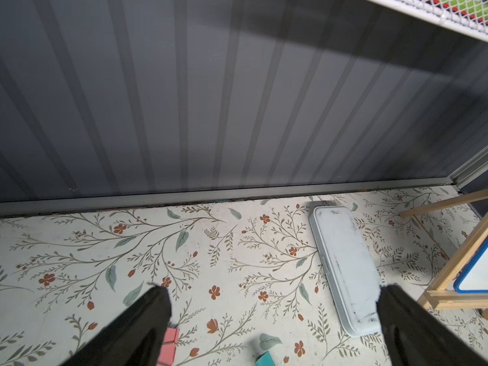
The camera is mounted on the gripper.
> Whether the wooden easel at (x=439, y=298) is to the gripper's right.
yes
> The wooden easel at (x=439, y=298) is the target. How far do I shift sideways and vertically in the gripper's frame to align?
right by 24.7 centimeters, then down by 21.5 centimeters
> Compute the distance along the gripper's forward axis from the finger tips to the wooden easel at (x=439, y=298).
roughly 14.8 centimeters
